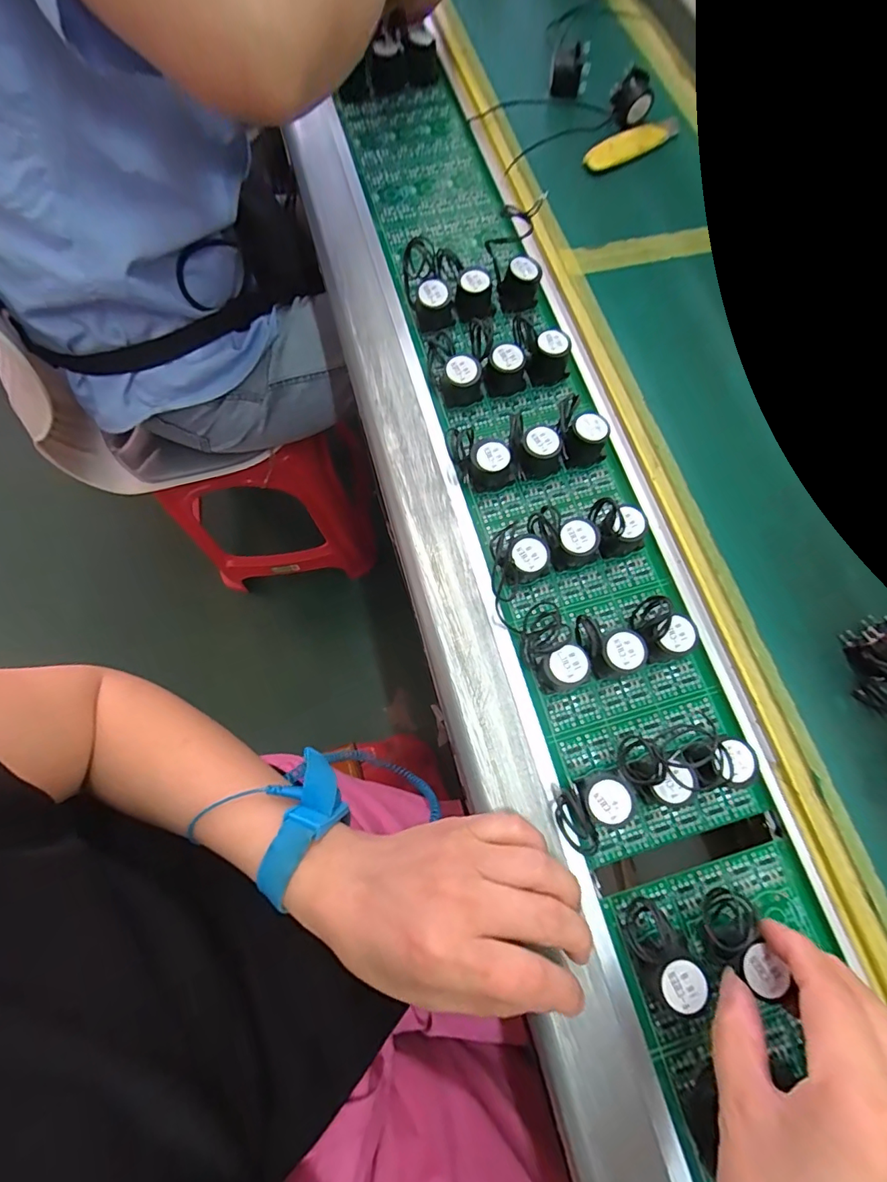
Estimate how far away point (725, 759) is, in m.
0.248
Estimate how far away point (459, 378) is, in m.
0.314
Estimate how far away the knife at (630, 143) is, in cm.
39.2
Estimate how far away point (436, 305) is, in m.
0.332
